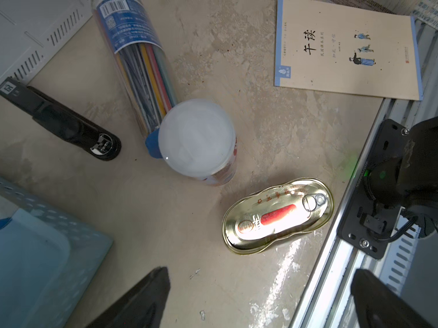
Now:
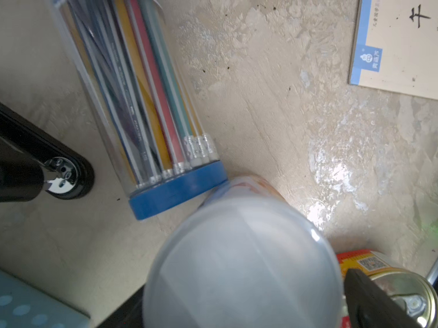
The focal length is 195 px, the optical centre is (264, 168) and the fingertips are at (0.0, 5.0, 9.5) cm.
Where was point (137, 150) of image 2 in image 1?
[149, 116]
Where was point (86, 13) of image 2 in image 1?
[127, 54]
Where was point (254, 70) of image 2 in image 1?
[218, 82]
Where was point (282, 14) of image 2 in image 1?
[232, 53]
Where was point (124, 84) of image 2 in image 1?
[144, 84]
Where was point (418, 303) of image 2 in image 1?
[322, 199]
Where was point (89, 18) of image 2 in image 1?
[128, 57]
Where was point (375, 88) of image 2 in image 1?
[290, 87]
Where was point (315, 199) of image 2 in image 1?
[260, 153]
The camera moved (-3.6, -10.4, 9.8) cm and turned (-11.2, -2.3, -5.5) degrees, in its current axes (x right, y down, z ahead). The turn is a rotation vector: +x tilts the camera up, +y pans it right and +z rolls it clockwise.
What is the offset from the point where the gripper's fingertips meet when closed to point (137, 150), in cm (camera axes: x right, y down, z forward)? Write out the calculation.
Same point in image 1: (149, 116)
Lens distortion: small
Corrected for the turn = (149, 116) rotated by (11.2, 2.3, 5.5) degrees = (158, 63)
Shift in y = 63 - 150 = -87 px
Pixels from centre = 63 - 168 = -105 px
Depth = (focal length * move down - pixels from centre * move ahead) / shift = (195 * (-10.4) - (-105) * 9.8) / (-87) = (-2028 - (-1029)) / (-87) = -999 / (-87) = 11.5 cm
Right of the camera = (x - centre x) * depth / focal length = (137 - 264) * 11.5 / 195 = -7.5 cm
Down from the camera = (y - centre y) * depth / focal length = (150 - 168) * 11.5 / 195 = -1.1 cm
Offset = (right, down, depth) - fingertips = (-7.5, -1.1, 11.5) - (0.0, 5.0, 9.5) = (-7.5, -6.1, 2.0) cm
Between the fingers? no
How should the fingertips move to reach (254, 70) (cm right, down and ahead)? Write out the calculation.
Same point in image 1: (218, 82)
Lens distortion: small, but non-square pixels can throw off triangulation
Depth by eye ≈ 17.1 cm
Right of the camera ≈ -0.9 cm
Down from the camera ≈ -8.1 cm
Offset = (right, down, depth) - fingertips = (-0.9, -8.1, 17.1) - (0.0, 5.0, 9.5) = (-0.9, -13.1, 7.6) cm
Between the fingers? no
